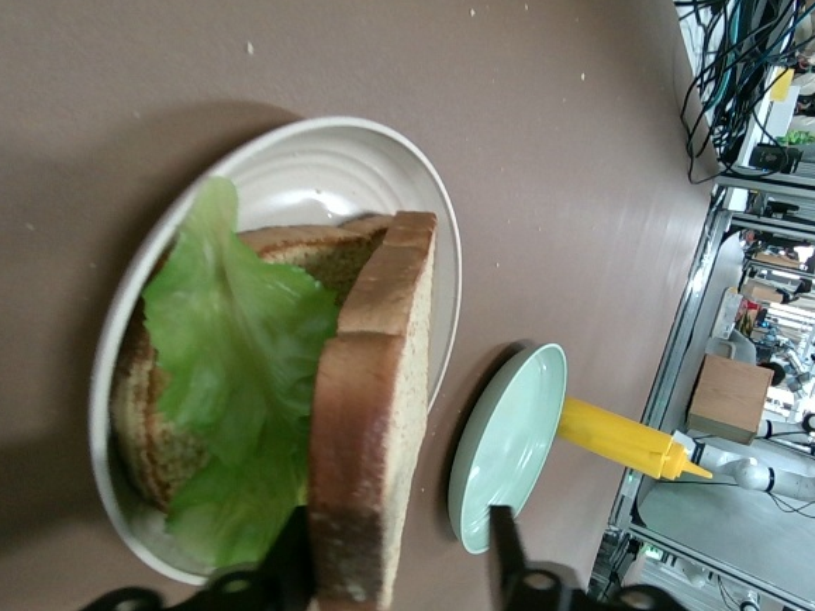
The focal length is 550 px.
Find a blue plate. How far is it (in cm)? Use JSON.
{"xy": [513, 423], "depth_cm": 52.9}
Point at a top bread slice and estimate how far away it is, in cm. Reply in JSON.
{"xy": [369, 411], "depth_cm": 12.3}
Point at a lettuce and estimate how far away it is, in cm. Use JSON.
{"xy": [241, 324], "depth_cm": 17.9}
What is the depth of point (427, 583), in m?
0.481
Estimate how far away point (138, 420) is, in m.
0.172
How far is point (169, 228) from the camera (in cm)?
16.1
